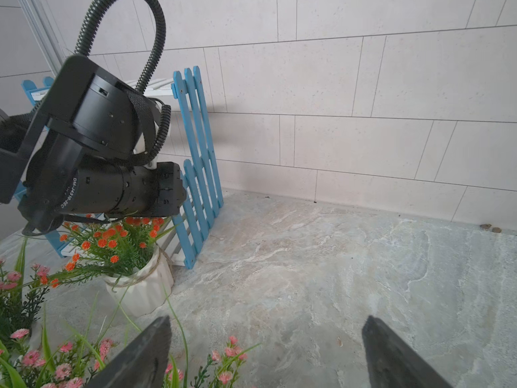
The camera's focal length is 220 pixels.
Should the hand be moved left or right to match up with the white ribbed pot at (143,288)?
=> Left
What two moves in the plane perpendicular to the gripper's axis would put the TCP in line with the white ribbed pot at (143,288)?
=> Left 19.0 centimeters and down 17.9 centimeters
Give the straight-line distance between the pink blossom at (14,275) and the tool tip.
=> 31.0 centimeters
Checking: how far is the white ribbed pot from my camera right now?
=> 34.2 centimeters
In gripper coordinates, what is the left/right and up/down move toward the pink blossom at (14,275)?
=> Left 27.3 centimeters and down 8.8 centimeters
